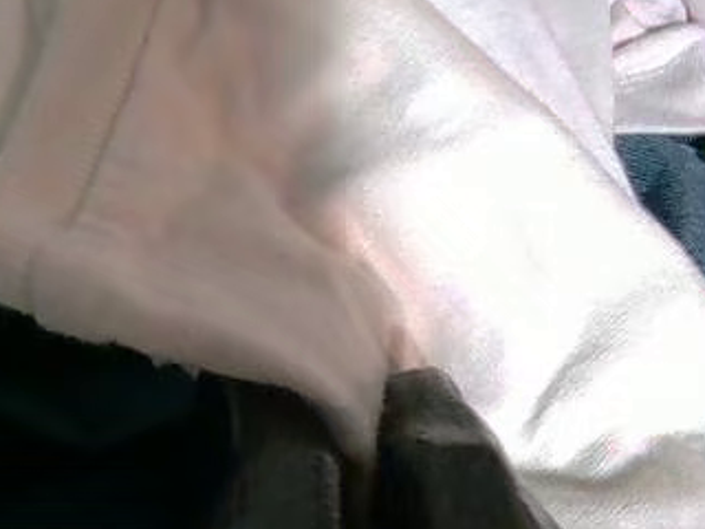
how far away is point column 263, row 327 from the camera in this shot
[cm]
8.2 cm
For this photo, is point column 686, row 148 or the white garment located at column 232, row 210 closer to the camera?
the white garment located at column 232, row 210
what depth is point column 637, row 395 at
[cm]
11.1 cm
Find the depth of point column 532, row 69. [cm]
12.7 cm
